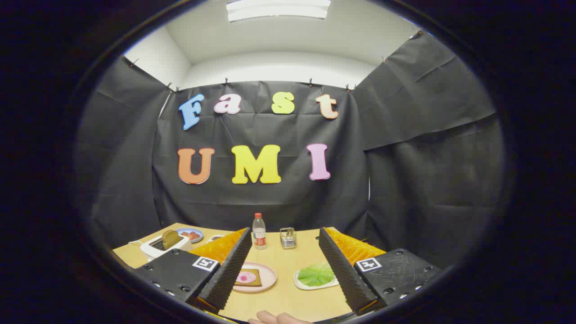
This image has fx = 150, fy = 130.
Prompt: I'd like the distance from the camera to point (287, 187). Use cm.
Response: 105.2 centimetres

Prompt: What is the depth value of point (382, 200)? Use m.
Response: 0.866 metres

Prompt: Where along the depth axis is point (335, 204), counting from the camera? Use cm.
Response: 108.6 centimetres

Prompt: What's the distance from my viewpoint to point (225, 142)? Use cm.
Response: 101.4 centimetres

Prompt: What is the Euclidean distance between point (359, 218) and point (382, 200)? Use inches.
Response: 11.1 inches

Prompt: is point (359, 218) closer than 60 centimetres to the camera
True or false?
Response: false

